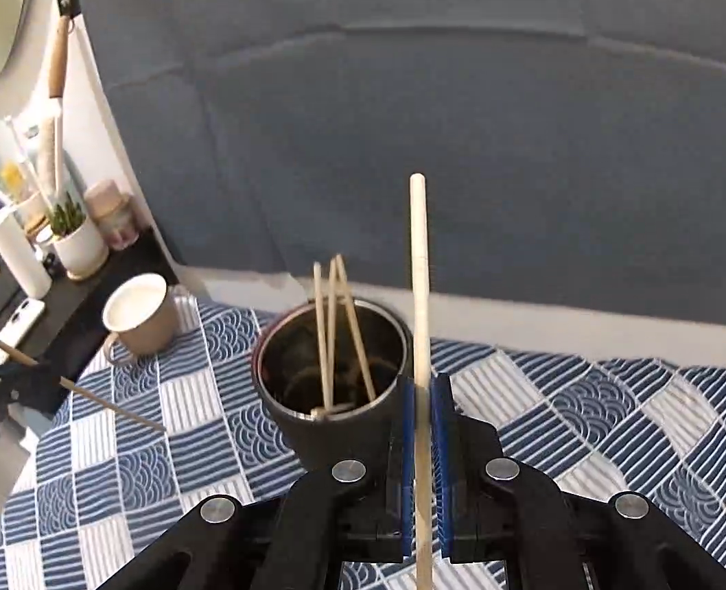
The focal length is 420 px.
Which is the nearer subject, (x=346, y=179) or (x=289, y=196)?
(x=346, y=179)

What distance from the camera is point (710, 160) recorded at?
272mm

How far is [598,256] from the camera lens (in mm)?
394

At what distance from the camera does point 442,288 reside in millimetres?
503

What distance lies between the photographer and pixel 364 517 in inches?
2.79

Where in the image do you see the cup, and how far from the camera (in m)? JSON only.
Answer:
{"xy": [332, 383], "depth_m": 0.310}

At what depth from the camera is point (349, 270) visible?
21.01 inches

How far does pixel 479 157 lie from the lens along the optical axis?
367 mm

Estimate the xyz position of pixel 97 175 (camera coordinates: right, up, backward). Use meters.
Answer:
(-0.451, 0.193, -0.587)

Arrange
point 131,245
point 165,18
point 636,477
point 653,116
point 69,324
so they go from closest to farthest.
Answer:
1. point 653,116
2. point 636,477
3. point 165,18
4. point 69,324
5. point 131,245

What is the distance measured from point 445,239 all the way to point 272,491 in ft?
1.033

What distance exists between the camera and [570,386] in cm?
39.4

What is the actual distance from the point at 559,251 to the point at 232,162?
387 millimetres

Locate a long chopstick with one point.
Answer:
[418, 274]

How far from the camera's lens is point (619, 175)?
0.325m

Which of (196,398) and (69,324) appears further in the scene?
(69,324)

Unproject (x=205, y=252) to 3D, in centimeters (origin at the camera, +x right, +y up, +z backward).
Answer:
(-24.2, 6.2, -61.3)

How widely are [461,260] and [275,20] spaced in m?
0.323

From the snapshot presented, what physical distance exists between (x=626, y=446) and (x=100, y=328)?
68.7 cm
